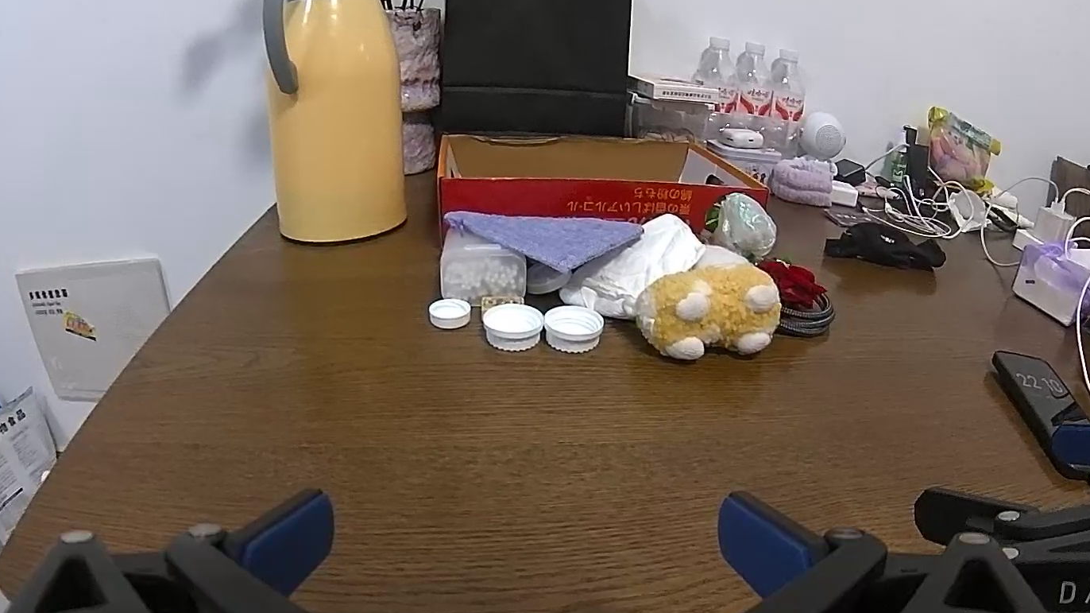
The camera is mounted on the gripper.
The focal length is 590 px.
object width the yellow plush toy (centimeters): 5.2
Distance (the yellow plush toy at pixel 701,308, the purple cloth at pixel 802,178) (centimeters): 53.0
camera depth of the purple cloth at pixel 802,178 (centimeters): 75.6
